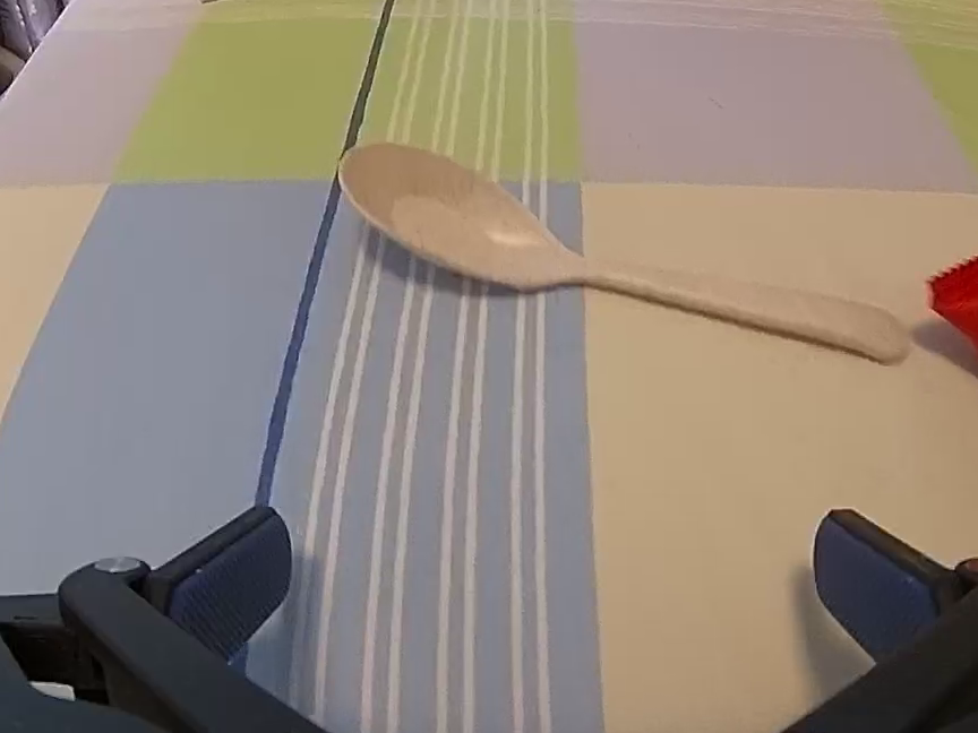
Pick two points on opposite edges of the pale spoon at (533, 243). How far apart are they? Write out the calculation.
True span ~ 13.2 cm
Endpoints: (338, 176), (830, 347)
Apparent span = sqrt((830 - 338)**2 + (347 - 176)**2) = 521 px
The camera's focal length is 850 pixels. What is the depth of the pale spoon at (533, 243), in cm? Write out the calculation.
Depth = focal length * true span / apparent span = 850 * 13.2 / 521 = 21.5 cm
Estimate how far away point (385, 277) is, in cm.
21.3
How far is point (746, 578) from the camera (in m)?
0.167
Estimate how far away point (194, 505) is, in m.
0.168
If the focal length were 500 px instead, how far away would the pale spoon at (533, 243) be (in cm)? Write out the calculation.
Depth = focal length * true span / apparent span = 500 * 13.2 / 521 = 12.7 cm
